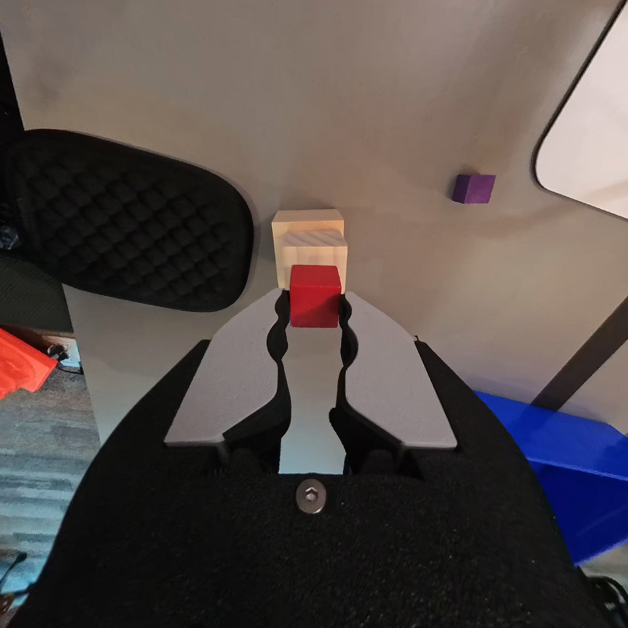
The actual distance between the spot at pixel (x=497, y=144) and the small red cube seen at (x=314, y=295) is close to 8.1 in.
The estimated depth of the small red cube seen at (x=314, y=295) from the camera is 5.0 in.
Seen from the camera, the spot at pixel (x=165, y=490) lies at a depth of 2.1 in.
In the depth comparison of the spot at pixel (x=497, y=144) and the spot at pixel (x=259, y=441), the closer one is the spot at pixel (x=259, y=441).
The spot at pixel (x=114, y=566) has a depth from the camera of 1.6 in.
